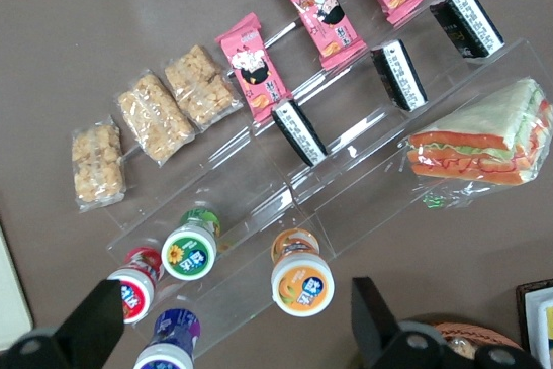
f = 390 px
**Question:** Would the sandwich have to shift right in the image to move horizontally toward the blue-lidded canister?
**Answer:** No

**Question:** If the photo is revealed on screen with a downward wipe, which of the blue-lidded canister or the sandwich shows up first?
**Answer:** The sandwich

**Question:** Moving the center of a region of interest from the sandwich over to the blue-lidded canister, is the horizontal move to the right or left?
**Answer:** Left

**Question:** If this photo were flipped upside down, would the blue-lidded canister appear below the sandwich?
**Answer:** No

